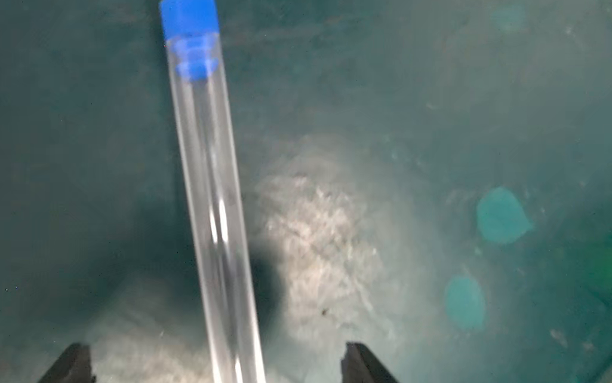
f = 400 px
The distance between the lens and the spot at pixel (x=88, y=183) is 0.106m.
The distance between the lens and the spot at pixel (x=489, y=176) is 0.143m.
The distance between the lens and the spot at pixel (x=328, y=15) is 0.121m.
